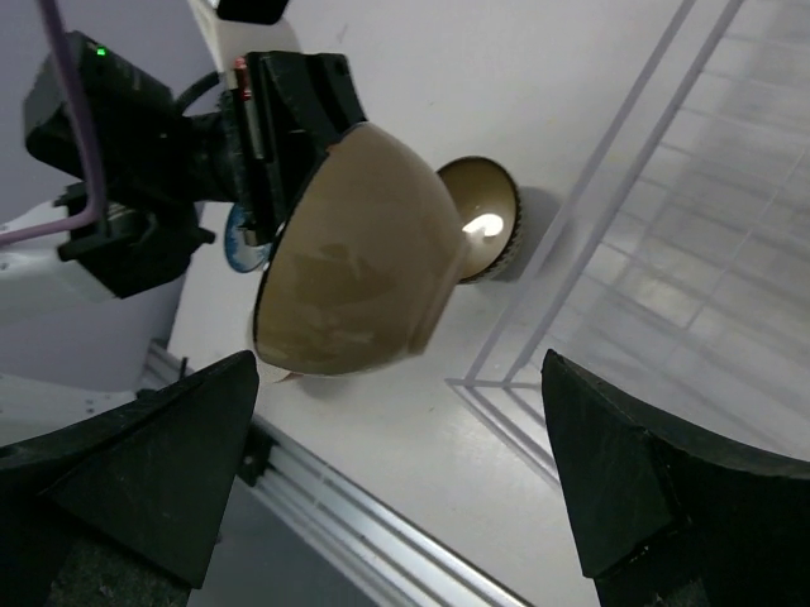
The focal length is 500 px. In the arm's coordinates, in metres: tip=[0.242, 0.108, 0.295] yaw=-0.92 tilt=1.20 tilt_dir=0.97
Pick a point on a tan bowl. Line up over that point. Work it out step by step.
Tan bowl: at (361, 277)
Where the gripper would land: (657, 390)
Offset right in the image: about -0.022 m
Offset up in the image: about 0.031 m
Image right, in the arm's axes = (cos(yaw), sin(yaw)) = (cos(-0.92), sin(-0.92)) = (0.606, -0.796)
Image up, in the arm's axes = (-sin(yaw), cos(yaw)) = (0.796, 0.606)
Move = offset right * image right + offset up * image up = -0.022 * (0.606, -0.796) + 0.031 * (0.796, 0.606) = (0.011, 0.036) m
Target = tip + move = (0.242, 0.108) + (0.011, 0.036) = (0.253, 0.144) m
Distance to move = sqrt(0.011^2 + 0.036^2) = 0.038 m
Already lined up (within 0.02 m)? 0.038 >= 0.02, so no
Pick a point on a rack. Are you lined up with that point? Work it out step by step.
Rack: at (665, 278)
Where the gripper would land: (657, 390)
Offset right in the image: about 0.012 m
Offset up in the image: about 0.082 m
Image right, in the arm's axes = (cos(yaw), sin(yaw)) = (cos(-0.92), sin(-0.92)) = (0.606, -0.796)
Image up, in the arm's axes = (-sin(yaw), cos(yaw)) = (0.796, 0.606)
Move = offset right * image right + offset up * image up = 0.012 * (0.606, -0.796) + 0.082 * (0.796, 0.606) = (0.073, 0.040) m
Target = tip + move = (0.242, 0.108) + (0.073, 0.040) = (0.315, 0.148) m
Distance to move = sqrt(0.073^2 + 0.040^2) = 0.083 m
Lined up (within 0.02 m)? 0.083 >= 0.02, so no
